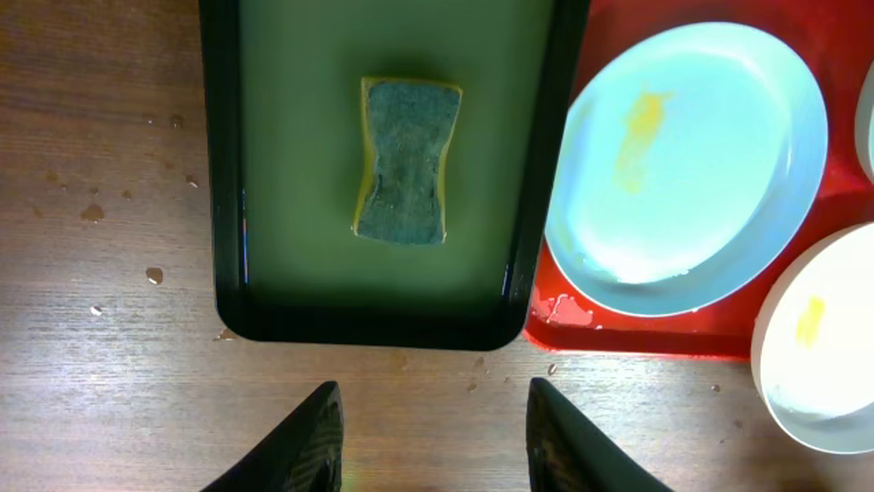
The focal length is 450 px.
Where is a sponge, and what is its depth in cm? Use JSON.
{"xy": [407, 107], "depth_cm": 24.0}
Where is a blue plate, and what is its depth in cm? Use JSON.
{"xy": [697, 141], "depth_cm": 29.0}
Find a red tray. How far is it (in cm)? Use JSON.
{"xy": [826, 28], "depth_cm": 27.5}
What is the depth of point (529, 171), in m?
0.279
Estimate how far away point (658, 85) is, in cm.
27.5
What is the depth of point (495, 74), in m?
0.262
